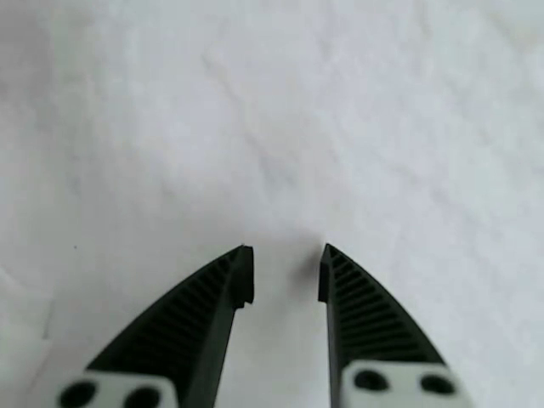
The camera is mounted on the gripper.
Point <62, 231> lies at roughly 5.4 in from the camera.
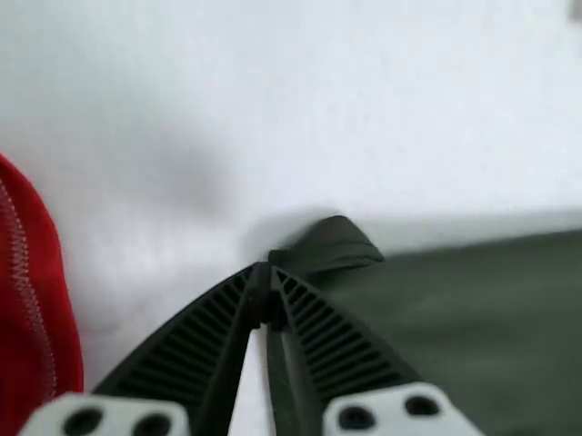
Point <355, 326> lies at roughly 3.9 in from the camera.
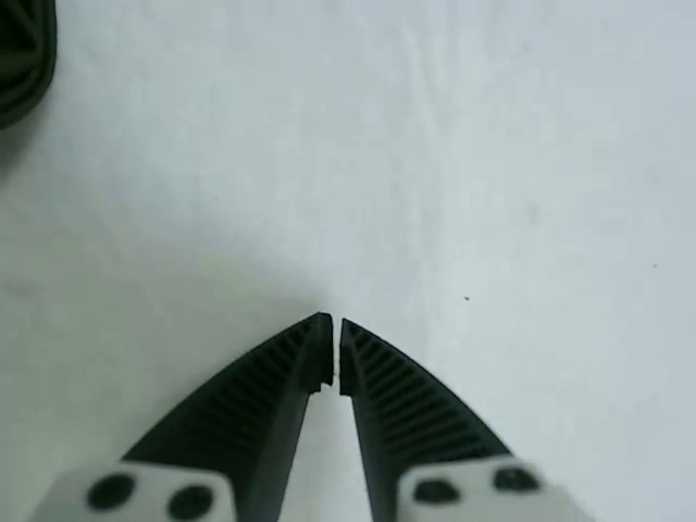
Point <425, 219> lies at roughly 5.1 in from the camera.
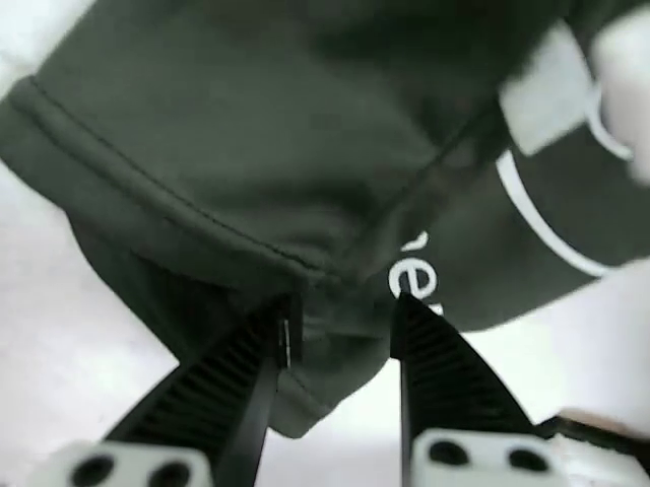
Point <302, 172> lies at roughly 5.3 in from the camera.
